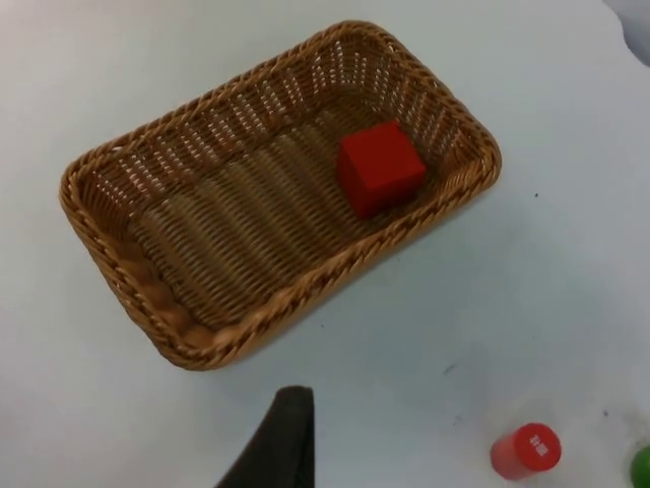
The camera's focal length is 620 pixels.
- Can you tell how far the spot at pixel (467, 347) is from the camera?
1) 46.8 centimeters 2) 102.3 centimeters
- 1) 46.8 centimeters
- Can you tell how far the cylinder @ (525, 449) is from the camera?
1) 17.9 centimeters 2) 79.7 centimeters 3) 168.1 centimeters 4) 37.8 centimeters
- 4) 37.8 centimeters
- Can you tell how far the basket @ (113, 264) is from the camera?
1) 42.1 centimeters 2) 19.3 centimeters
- 1) 42.1 centimeters
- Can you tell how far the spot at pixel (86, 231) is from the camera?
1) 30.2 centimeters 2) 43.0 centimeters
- 2) 43.0 centimeters
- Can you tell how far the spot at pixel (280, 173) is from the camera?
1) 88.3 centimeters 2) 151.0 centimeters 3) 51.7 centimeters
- 3) 51.7 centimeters
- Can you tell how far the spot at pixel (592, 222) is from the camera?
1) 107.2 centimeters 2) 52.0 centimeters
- 2) 52.0 centimeters
